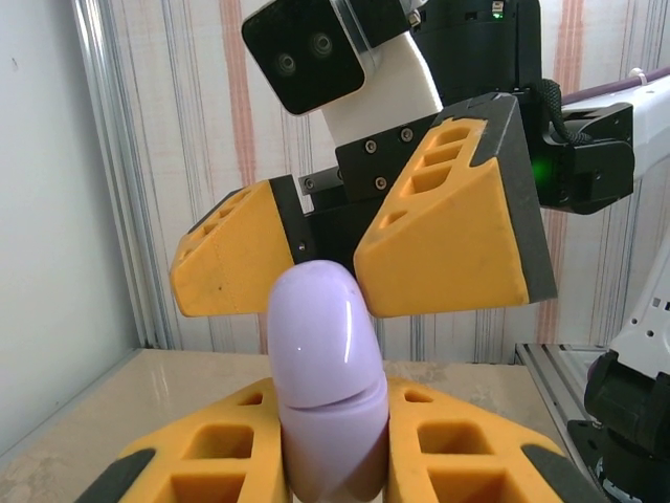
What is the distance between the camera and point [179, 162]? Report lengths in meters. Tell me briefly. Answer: The distance from the camera to point [179, 162] is 0.766 meters.
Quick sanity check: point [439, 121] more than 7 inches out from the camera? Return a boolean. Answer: False
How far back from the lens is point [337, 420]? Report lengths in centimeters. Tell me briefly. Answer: Point [337, 420] is at a depth of 6.8 centimeters.
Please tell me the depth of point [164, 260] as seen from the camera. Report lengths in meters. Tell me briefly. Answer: In camera coordinates, point [164, 260] has a depth of 0.826 meters.
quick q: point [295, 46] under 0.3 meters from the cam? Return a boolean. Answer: True
